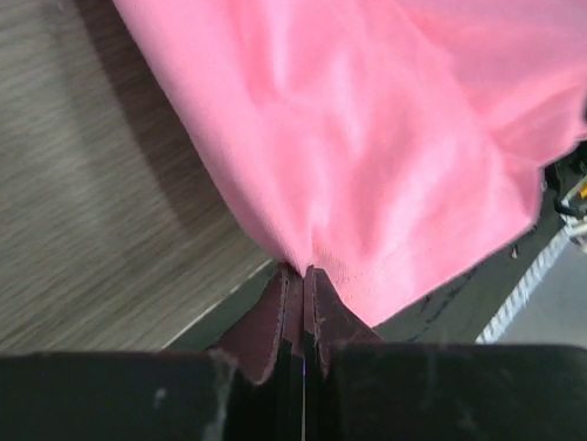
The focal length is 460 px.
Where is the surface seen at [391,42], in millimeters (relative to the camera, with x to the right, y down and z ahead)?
(43, -78, 201)

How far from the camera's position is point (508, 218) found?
203 mm

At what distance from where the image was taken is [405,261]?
175 mm

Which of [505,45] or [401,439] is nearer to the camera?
[401,439]

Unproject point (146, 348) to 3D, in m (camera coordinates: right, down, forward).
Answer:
(-0.057, 0.050, 0.180)

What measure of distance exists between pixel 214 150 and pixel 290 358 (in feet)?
0.296

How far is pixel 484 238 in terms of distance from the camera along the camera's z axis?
0.635 feet

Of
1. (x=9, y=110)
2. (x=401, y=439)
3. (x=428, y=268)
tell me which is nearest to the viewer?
(x=401, y=439)

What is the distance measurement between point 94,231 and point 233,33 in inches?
3.45

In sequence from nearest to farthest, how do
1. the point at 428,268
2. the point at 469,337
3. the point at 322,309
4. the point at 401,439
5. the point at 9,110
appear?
the point at 401,439 < the point at 322,309 < the point at 9,110 < the point at 428,268 < the point at 469,337

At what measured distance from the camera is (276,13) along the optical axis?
0.586 ft

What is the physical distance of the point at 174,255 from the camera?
18.4cm

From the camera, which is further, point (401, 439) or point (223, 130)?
point (223, 130)

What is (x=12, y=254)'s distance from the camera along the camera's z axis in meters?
0.151

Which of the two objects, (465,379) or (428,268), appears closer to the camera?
(465,379)

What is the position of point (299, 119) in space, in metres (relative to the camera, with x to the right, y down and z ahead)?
(0.003, -0.039, 0.178)

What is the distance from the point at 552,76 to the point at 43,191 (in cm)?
20.3

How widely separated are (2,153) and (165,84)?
0.181ft

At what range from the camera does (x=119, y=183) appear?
0.170 meters

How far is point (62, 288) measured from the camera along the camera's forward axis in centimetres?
16.1

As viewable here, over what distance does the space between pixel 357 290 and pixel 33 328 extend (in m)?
0.111

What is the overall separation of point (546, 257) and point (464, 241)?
8.95 inches

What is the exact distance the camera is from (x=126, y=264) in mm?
173
